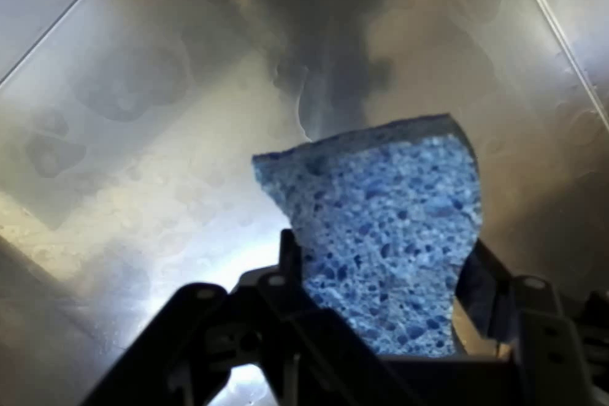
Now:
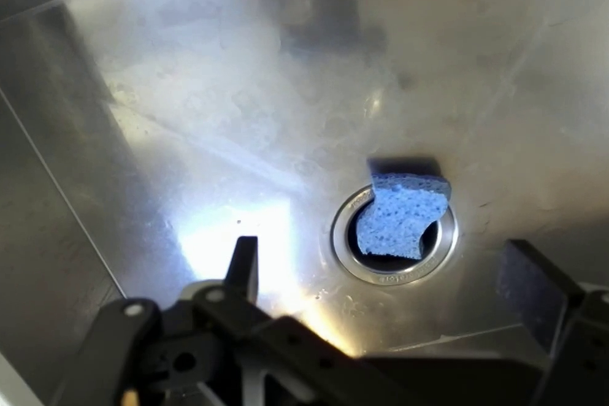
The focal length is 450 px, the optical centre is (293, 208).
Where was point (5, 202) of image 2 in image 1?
out of view
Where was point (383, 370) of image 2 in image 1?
on the gripper
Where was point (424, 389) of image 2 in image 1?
on the gripper
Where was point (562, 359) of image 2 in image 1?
on the gripper
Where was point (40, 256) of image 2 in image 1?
out of view
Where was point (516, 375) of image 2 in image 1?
on the gripper
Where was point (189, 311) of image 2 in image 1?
on the gripper
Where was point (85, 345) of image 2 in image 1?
on the gripper
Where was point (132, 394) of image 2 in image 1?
on the gripper
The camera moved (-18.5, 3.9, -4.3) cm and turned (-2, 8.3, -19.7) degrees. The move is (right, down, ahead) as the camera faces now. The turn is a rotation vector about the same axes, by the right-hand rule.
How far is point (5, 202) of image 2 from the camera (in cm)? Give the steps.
Match in image 1: out of view, so can't triangulate
Depth ≈ 35.0 cm
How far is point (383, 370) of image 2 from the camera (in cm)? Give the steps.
Match in image 1: it moves with the camera, so can't triangulate
Depth ≈ 9.2 cm
